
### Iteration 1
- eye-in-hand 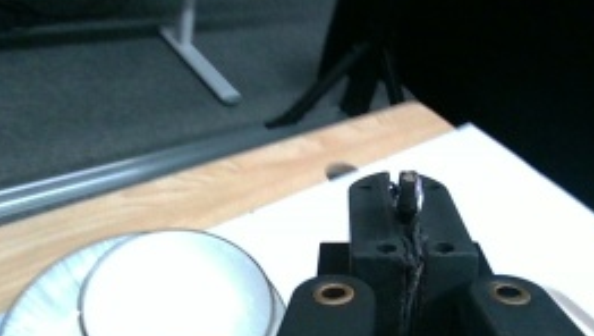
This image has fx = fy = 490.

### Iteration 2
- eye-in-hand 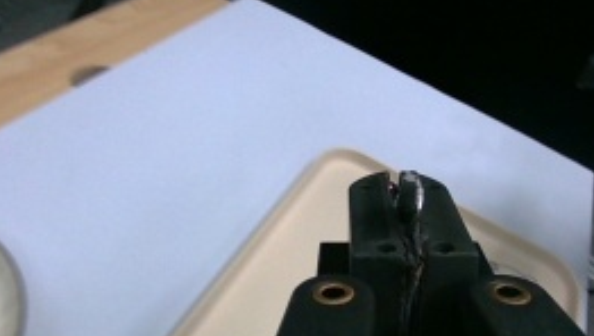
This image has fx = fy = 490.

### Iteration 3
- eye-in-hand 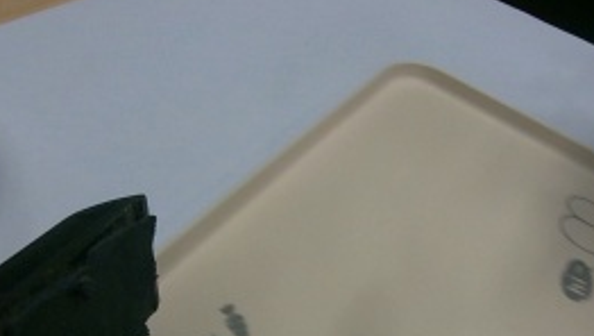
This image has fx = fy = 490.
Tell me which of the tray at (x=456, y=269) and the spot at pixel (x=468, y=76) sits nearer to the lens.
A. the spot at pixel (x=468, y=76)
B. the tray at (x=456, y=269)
B
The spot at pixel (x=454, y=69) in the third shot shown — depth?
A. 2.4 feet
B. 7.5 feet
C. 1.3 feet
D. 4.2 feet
C
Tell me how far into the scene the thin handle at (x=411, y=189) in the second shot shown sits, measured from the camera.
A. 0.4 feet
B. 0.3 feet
B
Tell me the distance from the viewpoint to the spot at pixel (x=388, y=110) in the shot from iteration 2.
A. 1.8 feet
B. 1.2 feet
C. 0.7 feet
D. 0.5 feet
A
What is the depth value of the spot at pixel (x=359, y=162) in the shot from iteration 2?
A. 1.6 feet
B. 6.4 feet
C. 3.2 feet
A
